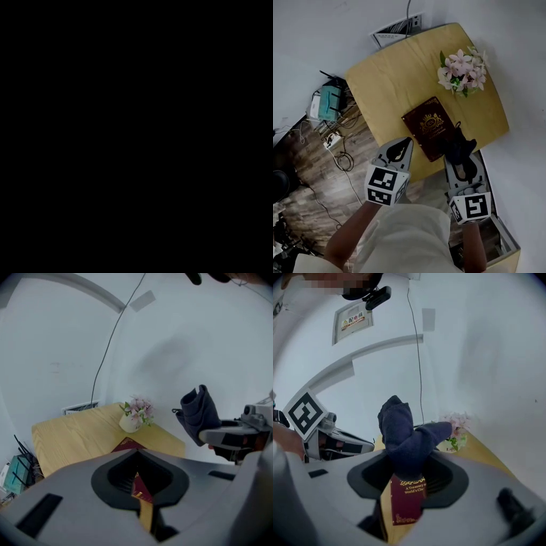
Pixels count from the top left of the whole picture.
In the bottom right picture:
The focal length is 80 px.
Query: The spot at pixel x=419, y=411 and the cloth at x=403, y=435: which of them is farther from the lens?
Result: the spot at pixel x=419, y=411
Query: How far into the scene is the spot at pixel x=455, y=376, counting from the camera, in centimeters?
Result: 46.1 centimeters
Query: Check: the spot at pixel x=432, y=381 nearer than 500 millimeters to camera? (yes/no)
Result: no
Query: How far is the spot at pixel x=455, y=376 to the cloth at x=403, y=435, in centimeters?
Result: 53.7 centimeters
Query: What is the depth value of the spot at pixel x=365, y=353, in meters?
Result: 0.572 meters
